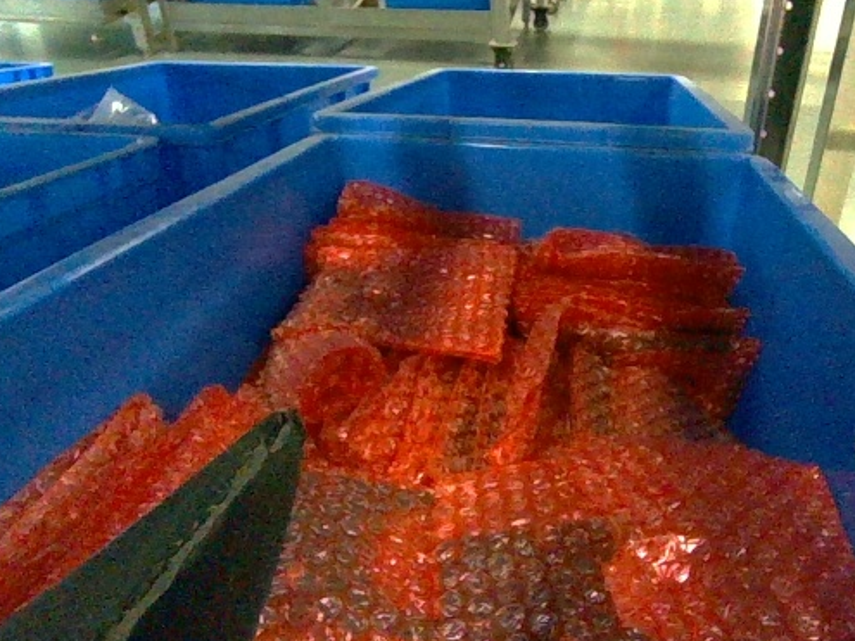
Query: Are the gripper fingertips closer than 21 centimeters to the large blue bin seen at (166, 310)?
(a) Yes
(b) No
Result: (b) No
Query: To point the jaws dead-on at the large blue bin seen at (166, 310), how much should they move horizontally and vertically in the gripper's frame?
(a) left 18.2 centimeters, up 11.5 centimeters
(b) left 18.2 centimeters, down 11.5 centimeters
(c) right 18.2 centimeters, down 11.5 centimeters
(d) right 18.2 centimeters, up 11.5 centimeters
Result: (b) left 18.2 centimeters, down 11.5 centimeters
